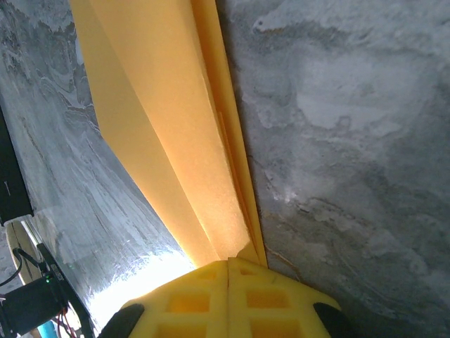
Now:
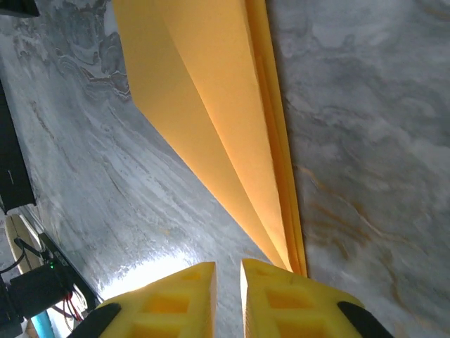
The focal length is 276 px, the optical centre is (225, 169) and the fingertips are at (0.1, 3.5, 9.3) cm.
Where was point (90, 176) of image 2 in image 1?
[75, 202]
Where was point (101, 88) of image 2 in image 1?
[78, 118]
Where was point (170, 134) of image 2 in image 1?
[138, 178]
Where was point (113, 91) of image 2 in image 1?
[89, 124]
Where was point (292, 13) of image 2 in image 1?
[272, 73]
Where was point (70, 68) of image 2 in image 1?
[50, 92]
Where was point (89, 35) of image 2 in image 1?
[64, 61]
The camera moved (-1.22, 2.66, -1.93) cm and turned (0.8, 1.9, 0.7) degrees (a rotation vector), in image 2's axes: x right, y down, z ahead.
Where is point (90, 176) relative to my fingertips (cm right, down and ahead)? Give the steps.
Match in image 1: (75, 202)
Lens distortion: small
With the camera's turn undone = (75, 202) rotated by (-0.8, -1.9, -0.7) degrees = (63, 209)
Disparity in y = 209 − 176 = 33 px
Pixels from centre = 209 − 169 = 40 px
Depth = (focal length × move down − pixels from centre × move ahead) / disparity = (276 × 2.66 − 40 × (-1.93)) / 33 = (734.16 − (-77.2)) / 33 = 811.36 / 33 = 24.6 cm
Right of the camera ≈ -12.2 cm
Down from the camera ≈ 0.6 cm
Offset = (right, down, depth) − fingertips = (-12.2, 0.6, 24.6) − (0.1, 3.5, 9.3) = (-12.3, -2.9, 15.3) cm
Is that point where the fingertips would close? no
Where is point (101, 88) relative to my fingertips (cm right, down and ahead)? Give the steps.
Match in image 1: (78, 118)
Lens distortion: small
With the camera's turn undone = (78, 118) rotated by (-0.8, -1.9, -0.7) degrees = (66, 123)
Disparity in x = 66 − 101 = -35 px
Pixels from centre = 66 − 225 = -159 px
Depth = (focal length × move right − pixels from centre × move ahead) / disparity = (276 × (-1.22) − (-159) × (-1.93)) / (-35) = (-336.72 − 306.87) / (-35) = -643.59 / (-35) = 18.4 cm
Right of the camera ≈ -8.4 cm
Down from the camera ≈ -5.5 cm
Offset = (right, down, depth) − fingertips = (-8.4, -5.5, 18.4) − (0.1, 3.5, 9.3) = (-8.5, -9.0, 9.1) cm
Is that point where the fingertips would close? no
